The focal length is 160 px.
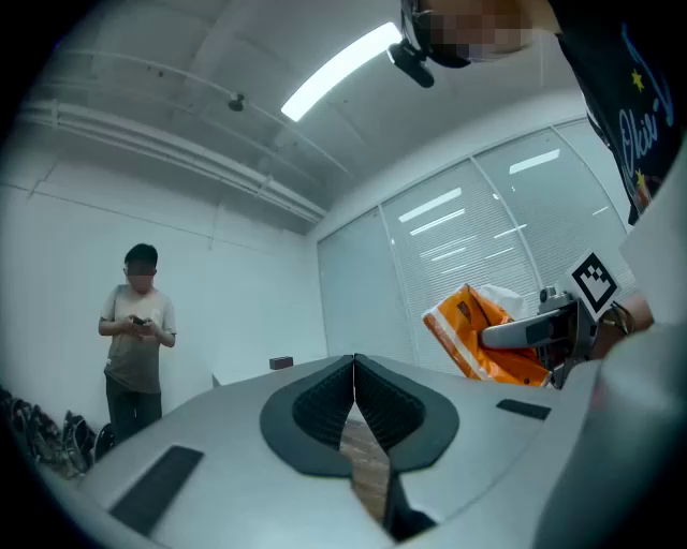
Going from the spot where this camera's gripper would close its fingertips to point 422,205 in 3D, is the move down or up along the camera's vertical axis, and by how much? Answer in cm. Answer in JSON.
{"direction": "up", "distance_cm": 85.6}

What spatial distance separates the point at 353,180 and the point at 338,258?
1376 millimetres

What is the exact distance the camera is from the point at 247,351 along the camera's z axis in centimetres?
168.0

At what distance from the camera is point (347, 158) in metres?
2.667

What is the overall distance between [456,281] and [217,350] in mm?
2650

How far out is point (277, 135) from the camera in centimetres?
209.5

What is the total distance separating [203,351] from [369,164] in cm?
342.7

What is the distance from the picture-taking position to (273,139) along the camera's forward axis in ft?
7.037

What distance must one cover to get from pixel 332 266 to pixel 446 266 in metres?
1.560

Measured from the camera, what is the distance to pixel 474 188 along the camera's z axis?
1.378 metres

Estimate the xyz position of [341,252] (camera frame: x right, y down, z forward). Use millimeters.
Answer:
(-83, -305, 2388)

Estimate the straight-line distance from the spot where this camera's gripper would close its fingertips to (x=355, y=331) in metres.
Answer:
2.054

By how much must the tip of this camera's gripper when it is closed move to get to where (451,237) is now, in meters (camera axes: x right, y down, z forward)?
(1.074, -0.425, 1.396)

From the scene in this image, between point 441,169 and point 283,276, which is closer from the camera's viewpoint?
point 441,169

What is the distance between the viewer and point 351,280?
2205 millimetres

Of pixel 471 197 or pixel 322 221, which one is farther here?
pixel 322 221

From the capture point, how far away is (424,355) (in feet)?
4.863

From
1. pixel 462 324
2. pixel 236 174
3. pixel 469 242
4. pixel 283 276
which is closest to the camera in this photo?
pixel 462 324

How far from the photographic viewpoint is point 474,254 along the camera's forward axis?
52.90 inches

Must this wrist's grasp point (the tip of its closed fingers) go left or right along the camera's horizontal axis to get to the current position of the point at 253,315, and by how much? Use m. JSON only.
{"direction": "left", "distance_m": 1.216}

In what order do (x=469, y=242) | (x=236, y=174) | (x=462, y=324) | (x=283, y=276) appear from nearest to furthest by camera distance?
(x=462, y=324) < (x=469, y=242) < (x=236, y=174) < (x=283, y=276)

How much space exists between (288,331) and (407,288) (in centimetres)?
172.4

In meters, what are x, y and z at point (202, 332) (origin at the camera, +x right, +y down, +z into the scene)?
(-1.585, 0.658, 1.362)

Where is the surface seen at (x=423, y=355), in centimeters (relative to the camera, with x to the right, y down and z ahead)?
(78.7, 85.9, 148.9)

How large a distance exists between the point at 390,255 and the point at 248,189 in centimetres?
210.4

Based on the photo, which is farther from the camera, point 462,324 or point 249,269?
point 249,269

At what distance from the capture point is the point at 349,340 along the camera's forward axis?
206.6 cm
